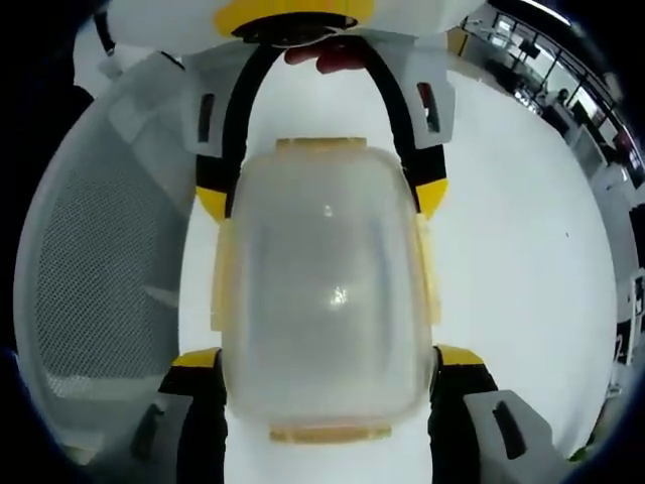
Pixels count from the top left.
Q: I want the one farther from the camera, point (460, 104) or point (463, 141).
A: Point (460, 104), by depth.
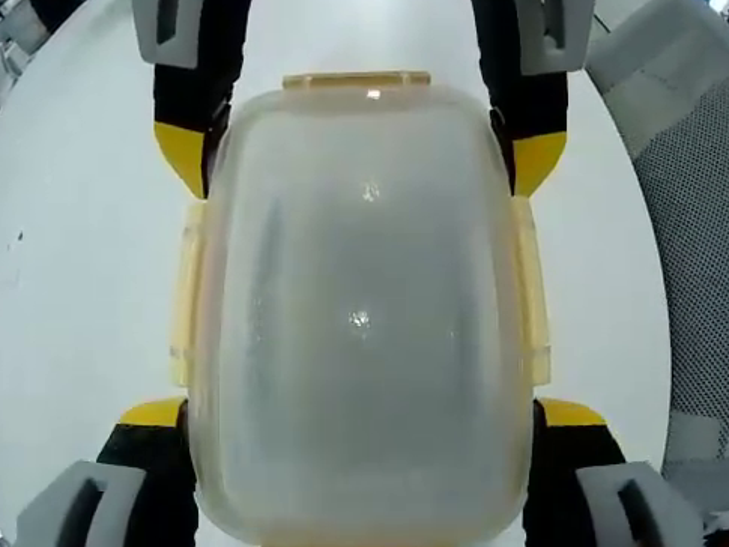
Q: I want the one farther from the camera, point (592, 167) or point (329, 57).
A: Point (329, 57), by depth.
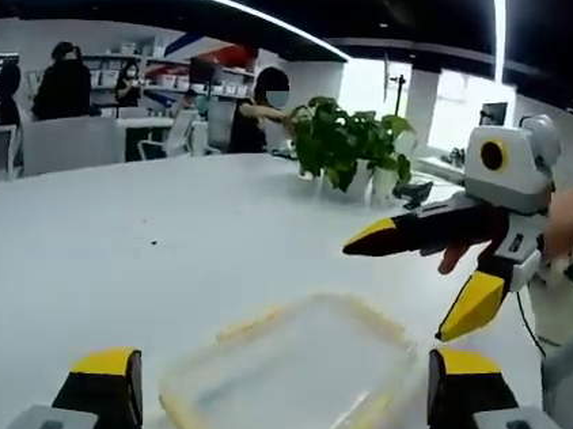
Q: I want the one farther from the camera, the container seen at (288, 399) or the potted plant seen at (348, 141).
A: The potted plant, by depth.
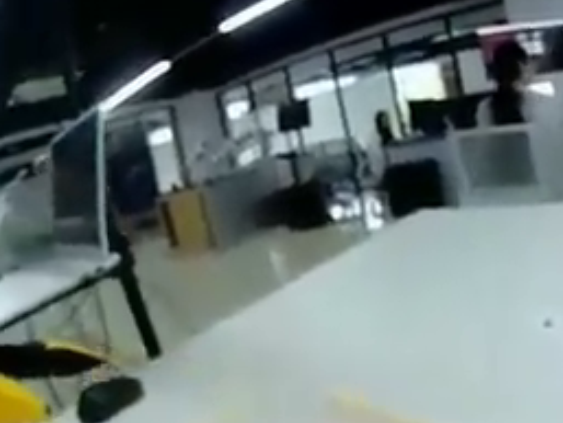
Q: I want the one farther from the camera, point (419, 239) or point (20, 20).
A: Point (20, 20), by depth.
